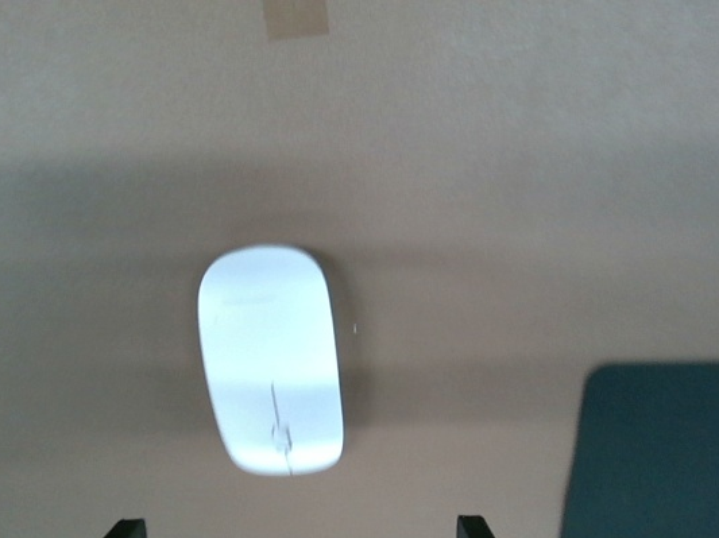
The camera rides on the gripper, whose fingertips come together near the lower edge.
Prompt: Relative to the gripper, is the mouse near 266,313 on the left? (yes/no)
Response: yes

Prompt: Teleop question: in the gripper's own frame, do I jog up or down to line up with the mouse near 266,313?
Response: up

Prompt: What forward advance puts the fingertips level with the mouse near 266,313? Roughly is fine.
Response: around 7 centimeters

